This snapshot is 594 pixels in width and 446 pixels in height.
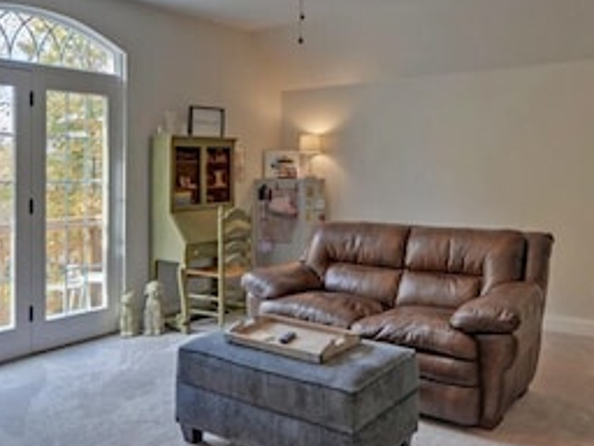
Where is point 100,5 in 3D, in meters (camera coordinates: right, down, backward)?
(-1.60, -1.78, -4.75)

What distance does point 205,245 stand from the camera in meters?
5.42

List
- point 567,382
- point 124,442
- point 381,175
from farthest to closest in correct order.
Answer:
point 381,175
point 567,382
point 124,442

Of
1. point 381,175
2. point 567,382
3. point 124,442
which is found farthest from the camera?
point 381,175

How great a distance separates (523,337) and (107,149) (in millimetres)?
3485

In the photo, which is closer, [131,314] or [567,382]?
[567,382]

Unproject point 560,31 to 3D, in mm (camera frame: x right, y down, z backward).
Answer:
(2083, -1536, -4701)

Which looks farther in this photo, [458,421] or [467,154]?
[467,154]

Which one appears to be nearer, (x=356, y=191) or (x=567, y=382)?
(x=567, y=382)

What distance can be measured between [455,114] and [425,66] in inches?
20.9

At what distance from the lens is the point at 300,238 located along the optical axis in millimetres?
6347

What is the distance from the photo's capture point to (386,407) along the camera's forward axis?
285 centimetres

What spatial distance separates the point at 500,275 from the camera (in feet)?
12.8

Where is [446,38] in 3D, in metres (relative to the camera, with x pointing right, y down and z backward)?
(1.31, -1.64, -5.20)

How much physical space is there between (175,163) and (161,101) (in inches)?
23.8

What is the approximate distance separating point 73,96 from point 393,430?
136 inches

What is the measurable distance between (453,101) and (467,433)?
315 cm

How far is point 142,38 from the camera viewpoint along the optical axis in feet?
16.8

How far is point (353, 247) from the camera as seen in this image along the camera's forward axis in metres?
4.61

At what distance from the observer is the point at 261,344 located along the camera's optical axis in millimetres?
3092

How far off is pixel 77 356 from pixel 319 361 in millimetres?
2423

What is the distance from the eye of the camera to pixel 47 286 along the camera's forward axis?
4.66m

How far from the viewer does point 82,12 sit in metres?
4.62
